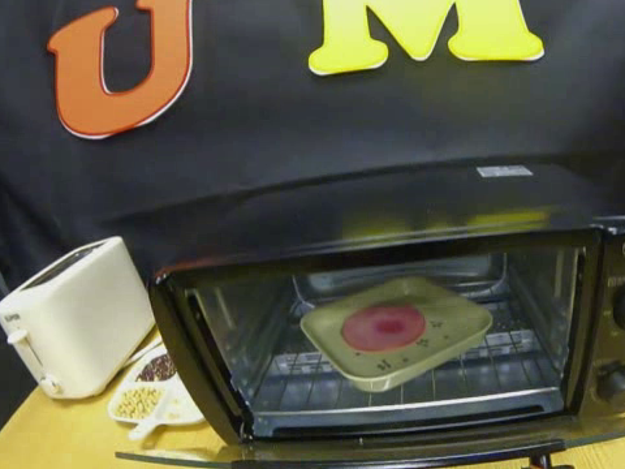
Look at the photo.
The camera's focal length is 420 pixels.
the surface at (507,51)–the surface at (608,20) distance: 185 mm
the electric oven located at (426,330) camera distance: 324 mm
